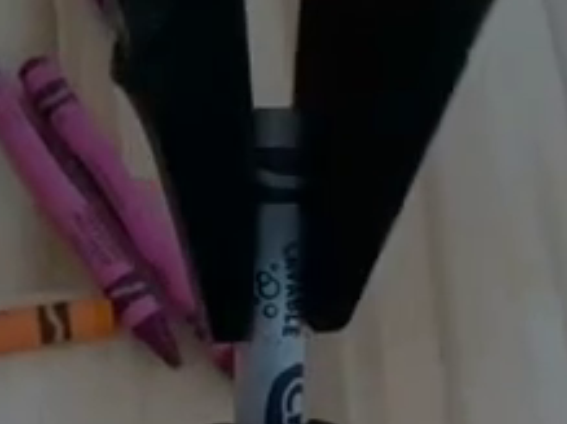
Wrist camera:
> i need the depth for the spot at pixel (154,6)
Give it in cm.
~8.5 centimetres.
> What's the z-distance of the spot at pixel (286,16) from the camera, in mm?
~219 millimetres.
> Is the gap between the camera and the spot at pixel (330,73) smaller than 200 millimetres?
Yes.
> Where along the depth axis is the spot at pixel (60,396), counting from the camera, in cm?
~17.2 centimetres.
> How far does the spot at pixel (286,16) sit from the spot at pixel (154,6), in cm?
~13.8 centimetres.
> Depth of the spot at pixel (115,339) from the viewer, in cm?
~18.0 centimetres.
